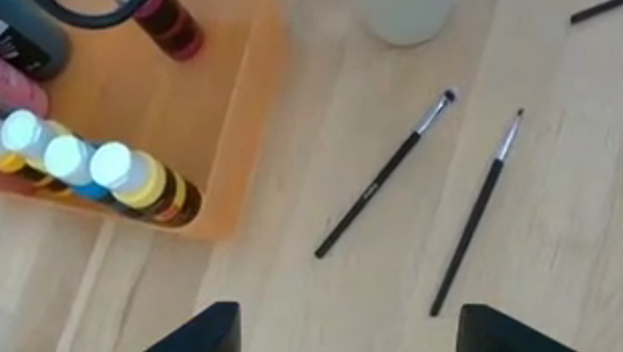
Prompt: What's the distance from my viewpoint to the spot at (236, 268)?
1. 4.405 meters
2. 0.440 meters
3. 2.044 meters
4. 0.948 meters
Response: 2

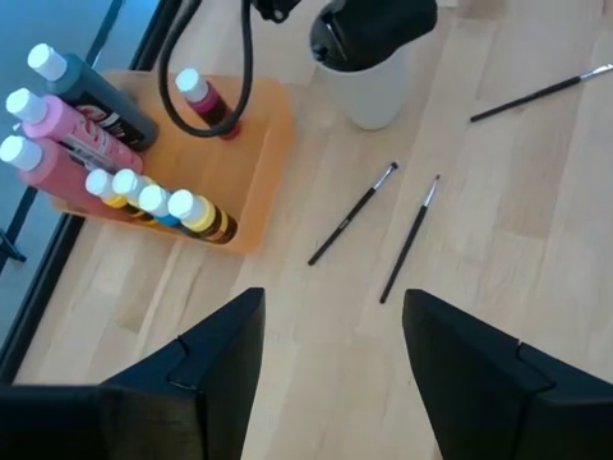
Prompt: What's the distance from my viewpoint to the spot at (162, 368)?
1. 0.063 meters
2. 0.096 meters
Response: 1

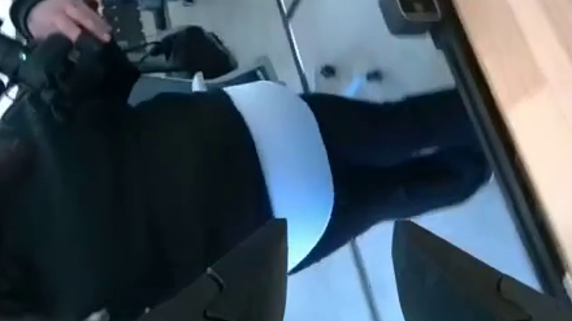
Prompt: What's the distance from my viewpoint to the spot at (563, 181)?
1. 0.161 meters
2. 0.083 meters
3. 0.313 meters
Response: 3

